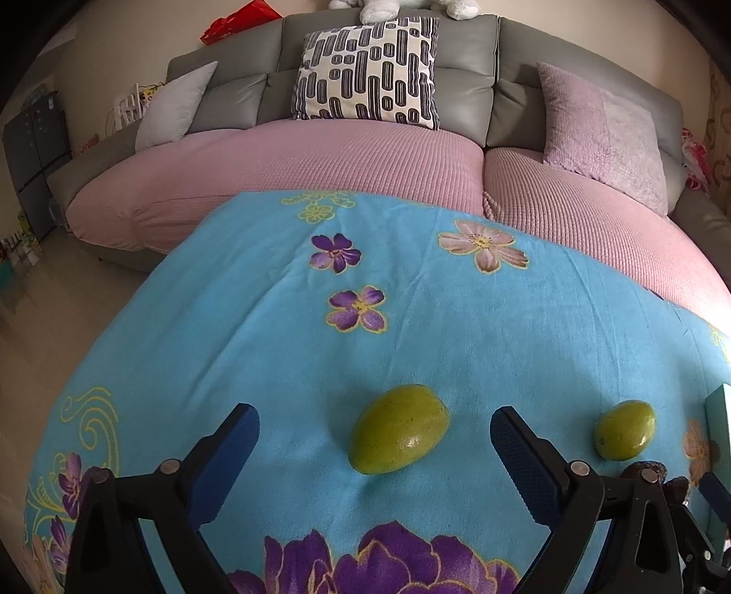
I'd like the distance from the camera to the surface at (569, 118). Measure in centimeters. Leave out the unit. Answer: 45.7
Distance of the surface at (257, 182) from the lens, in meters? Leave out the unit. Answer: 0.403
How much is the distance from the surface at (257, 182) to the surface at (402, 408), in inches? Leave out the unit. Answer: 16.2
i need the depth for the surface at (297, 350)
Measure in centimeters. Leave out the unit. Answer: 16.6
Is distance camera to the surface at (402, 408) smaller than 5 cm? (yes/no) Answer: no
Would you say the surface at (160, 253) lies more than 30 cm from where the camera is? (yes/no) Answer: yes
